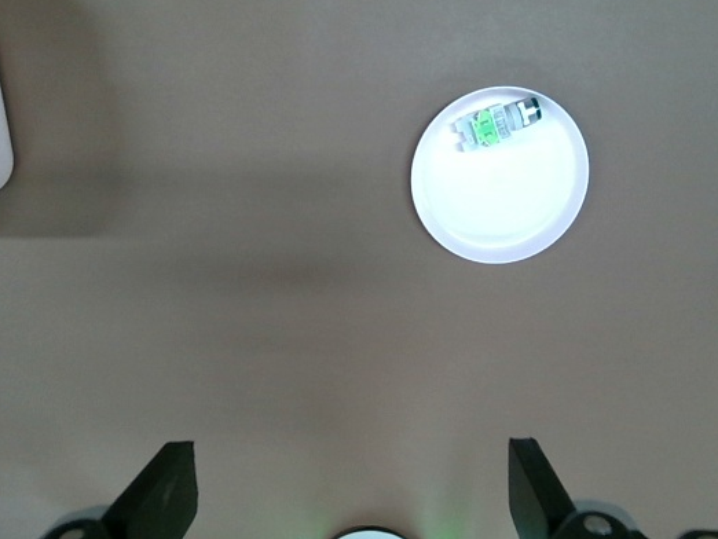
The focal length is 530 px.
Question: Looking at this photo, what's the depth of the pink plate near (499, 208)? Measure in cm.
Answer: Approximately 56.6 centimeters.

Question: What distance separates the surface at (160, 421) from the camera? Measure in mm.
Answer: Approximately 675 millimeters.

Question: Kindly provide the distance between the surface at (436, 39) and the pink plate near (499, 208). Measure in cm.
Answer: Approximately 18.6 centimeters.

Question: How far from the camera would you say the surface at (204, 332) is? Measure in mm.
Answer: Approximately 634 millimeters.

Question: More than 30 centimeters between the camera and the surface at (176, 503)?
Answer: No.

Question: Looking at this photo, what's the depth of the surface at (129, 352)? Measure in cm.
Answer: Approximately 64.8 centimeters.

